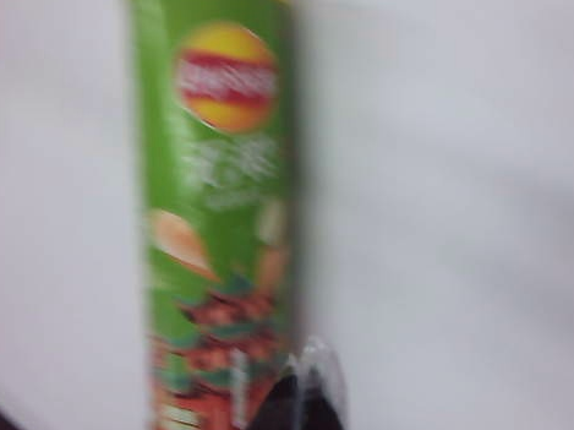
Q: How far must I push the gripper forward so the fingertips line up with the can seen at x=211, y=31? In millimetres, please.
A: Around 153 millimetres
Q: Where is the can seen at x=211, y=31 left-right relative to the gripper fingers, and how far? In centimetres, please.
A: 4.7 centimetres left
